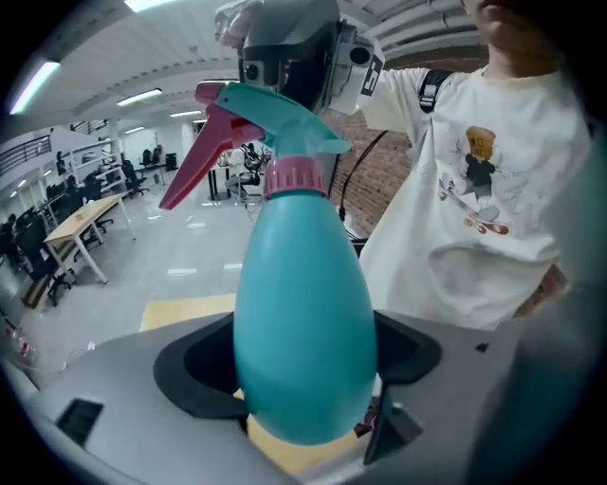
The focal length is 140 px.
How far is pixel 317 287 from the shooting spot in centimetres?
6.0

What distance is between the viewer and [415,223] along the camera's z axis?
0.190m

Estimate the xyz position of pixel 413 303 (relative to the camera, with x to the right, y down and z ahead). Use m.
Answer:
(0.163, 0.089, 0.167)

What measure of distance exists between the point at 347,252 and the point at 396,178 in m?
1.691

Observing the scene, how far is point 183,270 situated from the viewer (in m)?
1.416

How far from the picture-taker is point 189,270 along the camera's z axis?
1439mm

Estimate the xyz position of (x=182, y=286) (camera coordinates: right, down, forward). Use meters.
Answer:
(-1.312, 0.485, 1.262)

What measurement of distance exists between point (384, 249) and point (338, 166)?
2.371 meters

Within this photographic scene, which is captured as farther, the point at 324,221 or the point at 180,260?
the point at 180,260

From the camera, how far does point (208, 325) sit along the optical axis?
0.199 ft

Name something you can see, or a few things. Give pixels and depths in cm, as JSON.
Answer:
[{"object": "teal spray bottle", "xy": [303, 314], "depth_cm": 5.5}]

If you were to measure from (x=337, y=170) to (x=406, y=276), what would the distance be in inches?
95.75

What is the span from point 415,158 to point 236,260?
1.886 metres

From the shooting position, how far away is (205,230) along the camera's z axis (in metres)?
2.050

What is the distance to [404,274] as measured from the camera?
19.2cm

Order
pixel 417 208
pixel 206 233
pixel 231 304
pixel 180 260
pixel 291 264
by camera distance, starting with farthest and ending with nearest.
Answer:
1. pixel 206 233
2. pixel 180 260
3. pixel 231 304
4. pixel 417 208
5. pixel 291 264

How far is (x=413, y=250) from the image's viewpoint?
18.6 cm

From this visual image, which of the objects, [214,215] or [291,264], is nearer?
[291,264]
